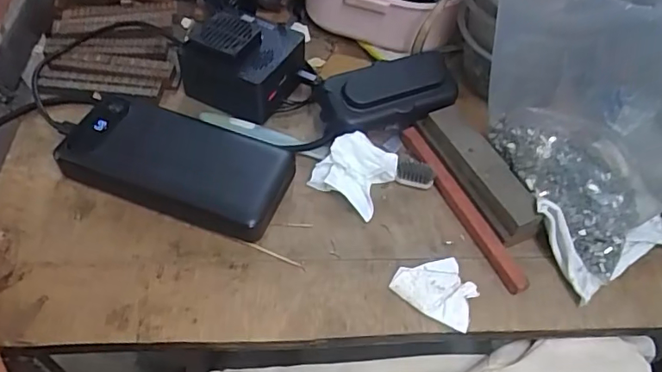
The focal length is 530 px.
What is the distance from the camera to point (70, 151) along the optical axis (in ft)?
1.208

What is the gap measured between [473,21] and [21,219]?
1.205 feet

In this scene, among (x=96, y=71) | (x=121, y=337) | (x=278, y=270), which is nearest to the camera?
(x=121, y=337)

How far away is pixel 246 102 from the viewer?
1.329ft

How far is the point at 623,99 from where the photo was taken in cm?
29.8

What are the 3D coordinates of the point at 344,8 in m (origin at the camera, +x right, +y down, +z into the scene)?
(0.011, -0.153, 0.457)

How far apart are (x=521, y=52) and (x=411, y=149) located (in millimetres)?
108

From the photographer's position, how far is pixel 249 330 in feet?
1.070

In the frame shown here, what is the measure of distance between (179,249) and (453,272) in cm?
18.2

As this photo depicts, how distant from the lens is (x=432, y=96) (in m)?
0.409

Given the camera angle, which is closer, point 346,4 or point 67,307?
point 67,307

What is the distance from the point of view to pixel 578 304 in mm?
346

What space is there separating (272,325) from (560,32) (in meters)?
0.250

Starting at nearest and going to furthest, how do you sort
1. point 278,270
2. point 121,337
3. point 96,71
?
point 121,337 < point 278,270 < point 96,71

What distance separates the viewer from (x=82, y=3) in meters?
0.487

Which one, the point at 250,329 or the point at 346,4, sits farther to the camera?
the point at 346,4

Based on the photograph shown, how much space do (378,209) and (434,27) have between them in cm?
15.9

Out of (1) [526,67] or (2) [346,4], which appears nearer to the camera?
(1) [526,67]

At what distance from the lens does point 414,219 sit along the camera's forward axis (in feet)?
1.253

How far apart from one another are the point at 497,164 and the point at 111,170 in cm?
26.8

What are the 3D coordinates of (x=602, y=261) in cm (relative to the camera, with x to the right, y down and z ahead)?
(18.1, 5.0, 35.6)

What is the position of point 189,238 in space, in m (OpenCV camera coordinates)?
(-0.096, 0.036, 0.362)

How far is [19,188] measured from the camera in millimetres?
378
